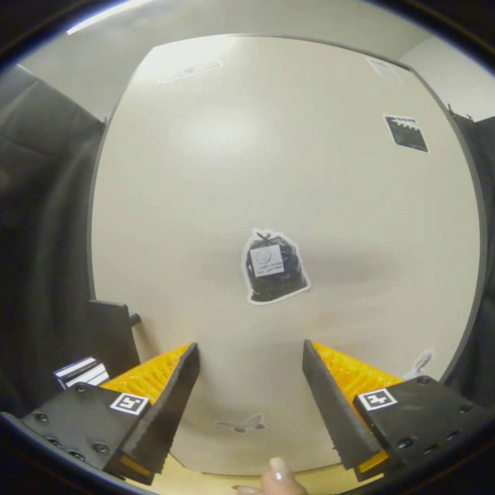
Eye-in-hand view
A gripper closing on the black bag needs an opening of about 0.037 metres.
